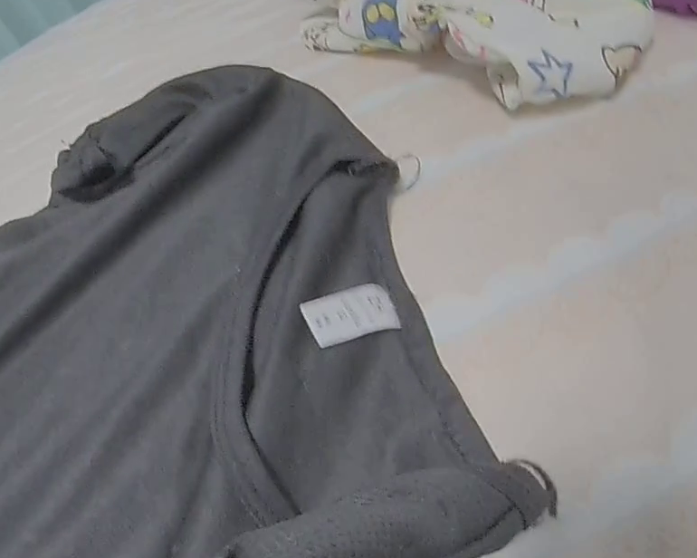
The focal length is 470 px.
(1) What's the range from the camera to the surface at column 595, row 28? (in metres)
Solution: 0.229 m
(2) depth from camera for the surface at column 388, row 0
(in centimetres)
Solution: 26.0 cm
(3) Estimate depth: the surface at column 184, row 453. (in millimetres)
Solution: 139 mm
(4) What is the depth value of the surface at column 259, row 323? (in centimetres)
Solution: 17.2 cm
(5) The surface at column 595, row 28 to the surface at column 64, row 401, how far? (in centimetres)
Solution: 31.3 cm
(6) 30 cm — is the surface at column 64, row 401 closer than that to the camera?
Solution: yes
